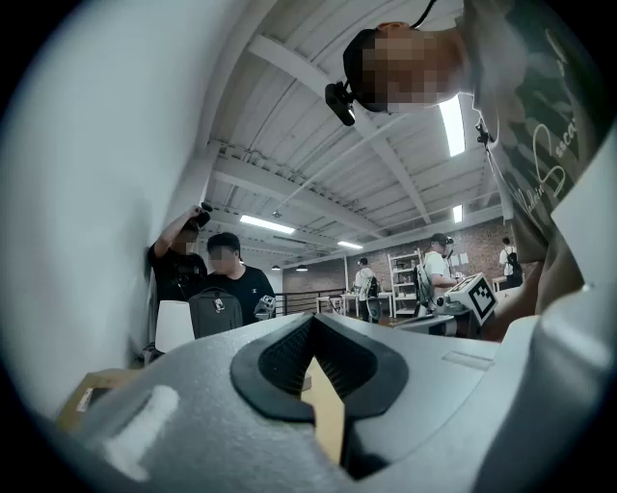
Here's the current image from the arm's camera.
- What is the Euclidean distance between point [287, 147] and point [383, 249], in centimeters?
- Straight line: 430.5 centimeters.
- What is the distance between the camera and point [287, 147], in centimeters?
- Close to 179.8 centimeters.
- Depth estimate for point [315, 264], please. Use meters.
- Looks like 5.190 meters.
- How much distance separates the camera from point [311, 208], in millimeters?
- The depth is 2738 millimeters.
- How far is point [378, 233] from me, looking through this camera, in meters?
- Approximately 4.354 meters.
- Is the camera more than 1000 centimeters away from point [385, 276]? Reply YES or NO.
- NO
